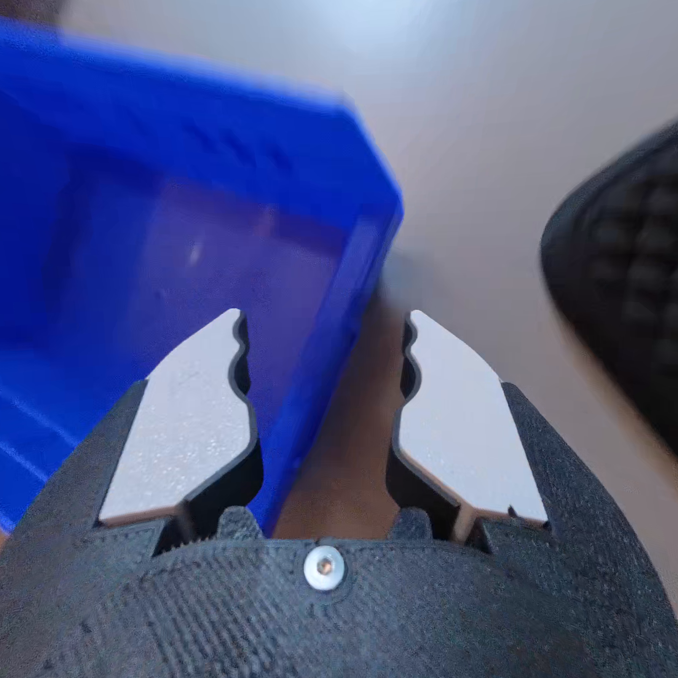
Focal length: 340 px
Prompt: Of the spot at 350,448 and the spot at 553,419, which is a longer way from the camera?
Response: the spot at 350,448

Prompt: Say the depth of the spot at 96,163.
Response: 260 millimetres

Prompt: Judging from the image, how far is the spot at 553,419 from the spot at 617,10?
Response: 205 millimetres

